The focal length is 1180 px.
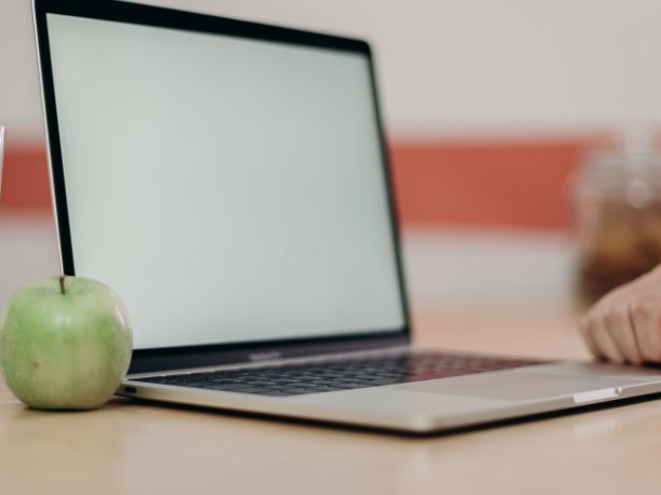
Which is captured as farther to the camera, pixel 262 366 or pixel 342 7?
pixel 342 7

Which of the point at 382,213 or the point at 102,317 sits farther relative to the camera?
the point at 382,213

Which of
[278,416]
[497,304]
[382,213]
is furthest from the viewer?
[497,304]

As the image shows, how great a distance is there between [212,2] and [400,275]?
4.58 ft

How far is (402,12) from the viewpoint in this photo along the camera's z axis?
2205 millimetres

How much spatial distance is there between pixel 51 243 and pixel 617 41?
4.95 feet

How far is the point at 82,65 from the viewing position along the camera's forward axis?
0.92 meters

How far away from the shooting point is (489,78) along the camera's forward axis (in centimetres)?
210

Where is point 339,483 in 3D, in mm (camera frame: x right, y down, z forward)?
(4, 113, 567)

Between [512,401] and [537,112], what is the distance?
1361mm

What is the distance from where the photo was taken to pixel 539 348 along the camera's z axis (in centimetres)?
123

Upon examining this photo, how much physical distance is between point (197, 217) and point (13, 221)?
6.56 feet

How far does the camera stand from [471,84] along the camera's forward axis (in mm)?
2127

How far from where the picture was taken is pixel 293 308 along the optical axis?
109 centimetres

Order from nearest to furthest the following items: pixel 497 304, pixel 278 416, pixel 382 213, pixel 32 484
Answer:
pixel 32 484 < pixel 278 416 < pixel 382 213 < pixel 497 304

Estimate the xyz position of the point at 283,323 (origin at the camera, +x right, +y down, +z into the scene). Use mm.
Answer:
(-42, 69, 1069)

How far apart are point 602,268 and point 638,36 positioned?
1.52ft

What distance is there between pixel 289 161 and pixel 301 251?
87mm

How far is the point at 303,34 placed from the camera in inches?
46.4

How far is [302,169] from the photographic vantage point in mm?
1143

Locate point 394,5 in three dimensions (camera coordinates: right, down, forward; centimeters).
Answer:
(12, -46, 222)

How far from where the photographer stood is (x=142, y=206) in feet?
3.11
